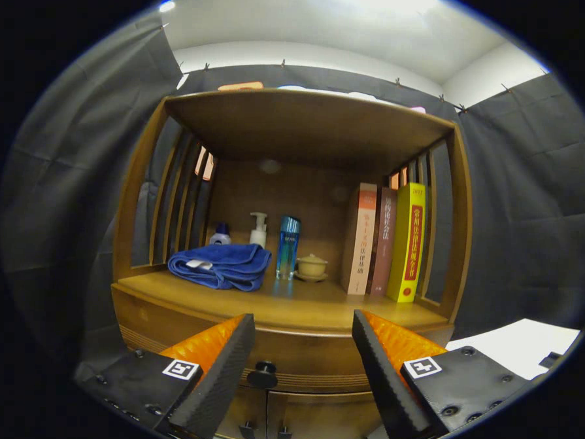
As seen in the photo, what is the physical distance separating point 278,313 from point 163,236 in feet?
1.039

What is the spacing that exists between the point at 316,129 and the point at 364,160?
0.634 ft

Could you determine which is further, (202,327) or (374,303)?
(374,303)

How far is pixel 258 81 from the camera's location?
102.8 cm

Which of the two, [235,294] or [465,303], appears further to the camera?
[465,303]

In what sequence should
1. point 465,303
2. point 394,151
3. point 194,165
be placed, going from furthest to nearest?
point 465,303, point 194,165, point 394,151

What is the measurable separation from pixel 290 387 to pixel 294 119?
0.516 metres

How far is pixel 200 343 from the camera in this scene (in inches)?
3.48

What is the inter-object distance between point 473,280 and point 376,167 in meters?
0.958

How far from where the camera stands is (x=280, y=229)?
0.571 meters

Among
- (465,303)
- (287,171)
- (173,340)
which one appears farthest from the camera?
(465,303)

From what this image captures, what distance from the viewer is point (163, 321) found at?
23.2 cm

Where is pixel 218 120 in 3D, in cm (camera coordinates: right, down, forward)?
(-16.1, -24.7, 39.6)

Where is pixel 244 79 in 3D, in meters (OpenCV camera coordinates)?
(-0.308, -1.000, 1.026)

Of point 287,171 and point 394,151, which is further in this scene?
point 287,171

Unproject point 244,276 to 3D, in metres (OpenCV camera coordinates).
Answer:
(-0.087, 0.115, 0.363)

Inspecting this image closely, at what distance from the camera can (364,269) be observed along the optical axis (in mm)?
427

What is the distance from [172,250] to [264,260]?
0.224 meters

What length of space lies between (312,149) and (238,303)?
0.437 meters

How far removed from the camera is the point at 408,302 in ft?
1.148

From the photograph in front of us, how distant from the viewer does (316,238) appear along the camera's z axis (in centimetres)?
61.7

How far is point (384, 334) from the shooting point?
95 millimetres

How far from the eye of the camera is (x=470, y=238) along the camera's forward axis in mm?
241
